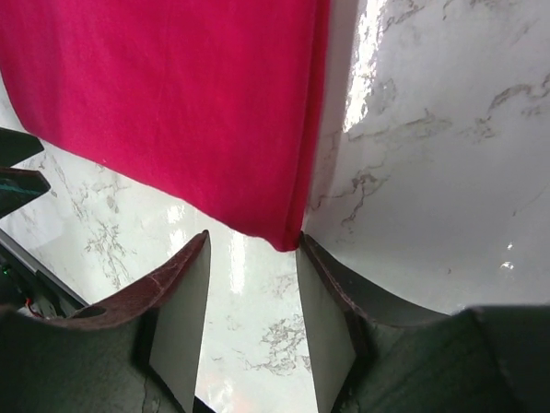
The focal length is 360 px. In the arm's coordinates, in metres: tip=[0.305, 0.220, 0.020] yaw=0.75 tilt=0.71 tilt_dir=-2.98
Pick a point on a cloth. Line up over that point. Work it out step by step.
Cloth: pixel (179, 80)
Going straight down, the gripper lands at: (261, 236)
Error right in the picture ≈ -0.038 m
Error up in the picture ≈ 0.060 m
Picture right, in the arm's axes = (cos(yaw), sin(yaw)) = (cos(0.75), sin(0.75)) = (0.732, 0.682)
Picture up, in the arm's axes = (-sin(yaw), cos(yaw)) = (-0.682, 0.732)
Move = error right * picture right + error up * picture up = -0.038 * (0.732, 0.682) + 0.060 * (-0.682, 0.732) = (-0.069, 0.018) m
Target = tip + move = (0.305, 0.220) + (-0.069, 0.018) = (0.236, 0.238) m
Length of the move = sqrt((-0.069)^2 + 0.018^2) = 0.071 m
Lined up already (within 0.02 m)? 0.071 >= 0.02, so no
